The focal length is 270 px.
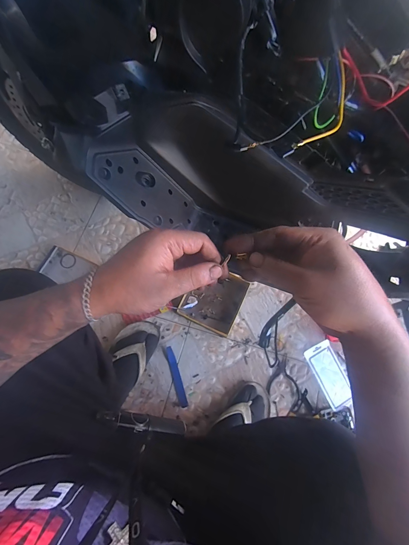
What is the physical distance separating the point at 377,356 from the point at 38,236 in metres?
0.906

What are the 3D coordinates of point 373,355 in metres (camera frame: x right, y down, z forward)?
(0.140, 0.069, 0.221)

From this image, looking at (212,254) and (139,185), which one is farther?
(139,185)

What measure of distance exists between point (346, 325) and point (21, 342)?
11.01 inches

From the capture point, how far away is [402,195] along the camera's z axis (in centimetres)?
37.0

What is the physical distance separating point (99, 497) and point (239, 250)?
0.287 metres

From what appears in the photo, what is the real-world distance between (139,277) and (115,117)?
0.237 metres

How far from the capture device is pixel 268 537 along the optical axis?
0.303 meters

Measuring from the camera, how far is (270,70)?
0.313 meters

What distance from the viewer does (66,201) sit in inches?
34.57

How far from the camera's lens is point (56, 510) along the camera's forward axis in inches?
9.07

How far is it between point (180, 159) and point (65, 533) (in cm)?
46.2

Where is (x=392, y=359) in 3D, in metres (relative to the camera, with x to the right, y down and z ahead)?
(0.152, 0.070, 0.216)

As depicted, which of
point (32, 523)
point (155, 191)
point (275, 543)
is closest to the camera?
point (32, 523)

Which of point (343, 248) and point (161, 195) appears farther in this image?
point (161, 195)

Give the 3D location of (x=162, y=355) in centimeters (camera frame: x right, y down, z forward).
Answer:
(-12.0, 23.3, 75.5)

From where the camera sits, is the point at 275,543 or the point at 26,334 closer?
the point at 26,334

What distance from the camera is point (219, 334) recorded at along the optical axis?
75.8 centimetres

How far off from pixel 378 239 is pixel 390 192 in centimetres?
67.0

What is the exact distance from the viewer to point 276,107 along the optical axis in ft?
1.139

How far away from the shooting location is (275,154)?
15.44 inches

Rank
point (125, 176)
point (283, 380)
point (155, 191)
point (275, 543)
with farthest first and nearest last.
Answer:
point (283, 380) > point (155, 191) > point (125, 176) > point (275, 543)

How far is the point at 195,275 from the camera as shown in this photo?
250 millimetres
